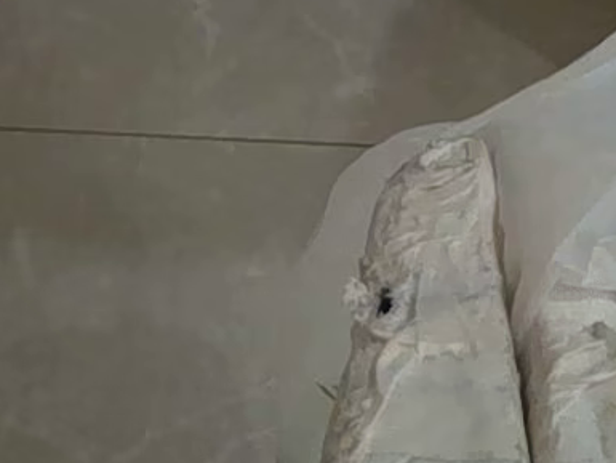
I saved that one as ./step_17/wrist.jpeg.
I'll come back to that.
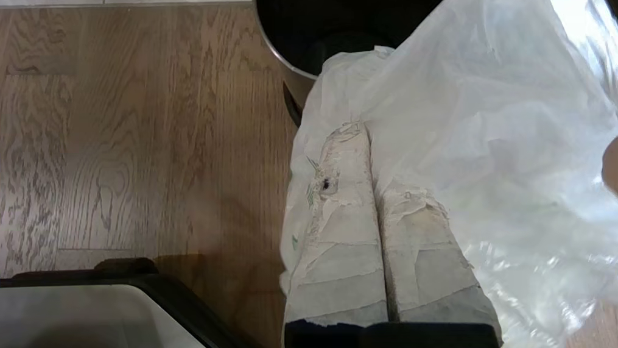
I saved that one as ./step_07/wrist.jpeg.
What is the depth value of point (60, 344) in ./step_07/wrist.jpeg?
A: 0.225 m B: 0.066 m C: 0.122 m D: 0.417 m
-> D
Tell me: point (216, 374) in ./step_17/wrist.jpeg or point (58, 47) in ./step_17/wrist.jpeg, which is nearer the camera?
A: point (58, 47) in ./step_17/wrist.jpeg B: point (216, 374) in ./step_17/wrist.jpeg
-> B
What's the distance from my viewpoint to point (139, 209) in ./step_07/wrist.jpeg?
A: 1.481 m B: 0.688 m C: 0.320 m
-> B
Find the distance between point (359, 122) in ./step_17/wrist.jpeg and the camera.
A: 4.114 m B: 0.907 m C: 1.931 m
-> B
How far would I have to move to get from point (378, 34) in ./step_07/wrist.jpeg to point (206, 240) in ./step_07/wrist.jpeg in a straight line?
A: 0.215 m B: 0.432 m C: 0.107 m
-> B
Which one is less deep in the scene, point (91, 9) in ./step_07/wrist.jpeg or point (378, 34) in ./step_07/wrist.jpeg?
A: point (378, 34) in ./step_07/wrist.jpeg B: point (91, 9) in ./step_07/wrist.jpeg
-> A
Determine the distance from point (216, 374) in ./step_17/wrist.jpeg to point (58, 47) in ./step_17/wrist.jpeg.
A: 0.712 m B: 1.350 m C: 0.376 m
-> C
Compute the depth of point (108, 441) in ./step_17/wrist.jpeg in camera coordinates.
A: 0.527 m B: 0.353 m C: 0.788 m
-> C
